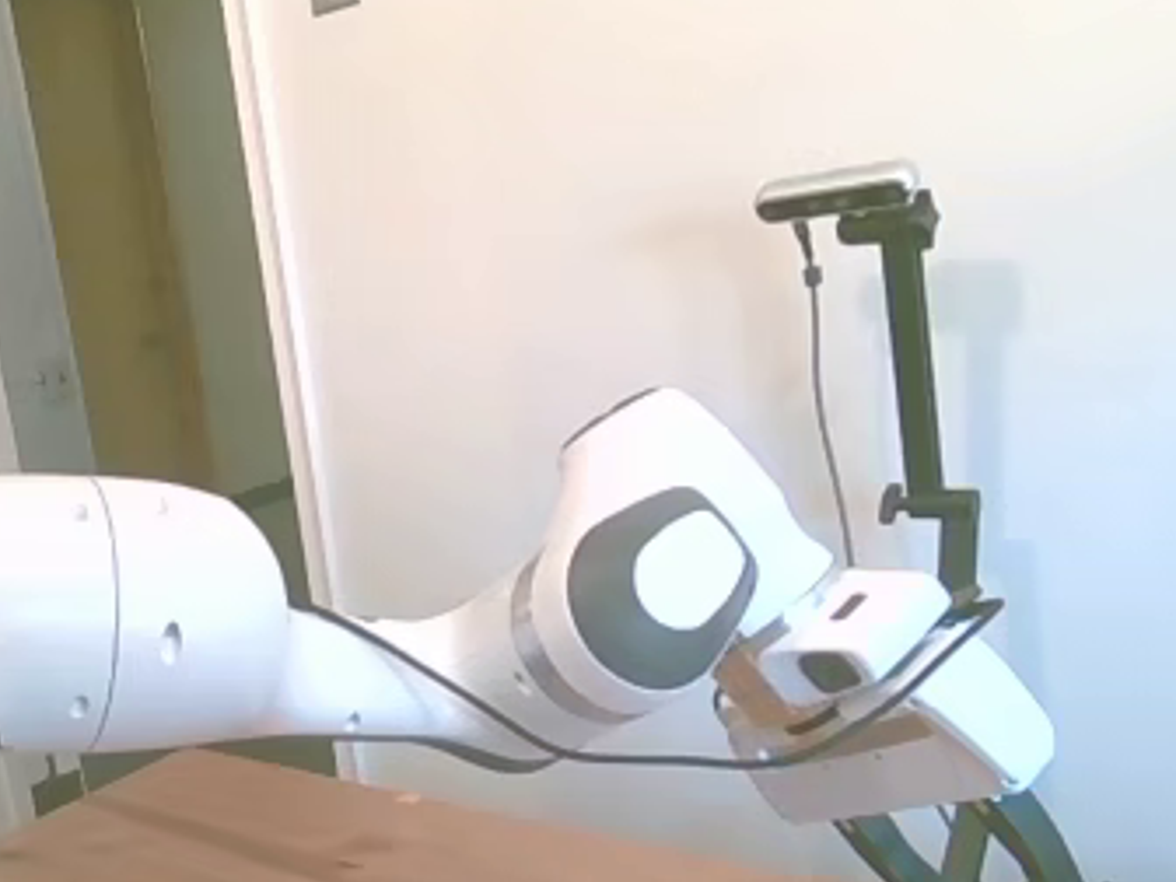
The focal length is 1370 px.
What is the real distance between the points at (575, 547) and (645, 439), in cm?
8.3
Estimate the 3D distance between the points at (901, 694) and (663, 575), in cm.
12.5
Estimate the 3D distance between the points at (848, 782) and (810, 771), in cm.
2.6
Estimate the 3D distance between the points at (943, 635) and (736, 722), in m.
0.153
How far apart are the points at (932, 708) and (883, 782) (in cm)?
8.5
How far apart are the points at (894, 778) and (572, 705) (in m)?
0.177
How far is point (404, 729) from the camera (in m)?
0.682
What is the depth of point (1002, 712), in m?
0.617
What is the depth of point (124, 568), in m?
0.492
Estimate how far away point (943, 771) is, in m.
0.650
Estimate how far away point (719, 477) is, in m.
0.670
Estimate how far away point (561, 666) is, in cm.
62.4
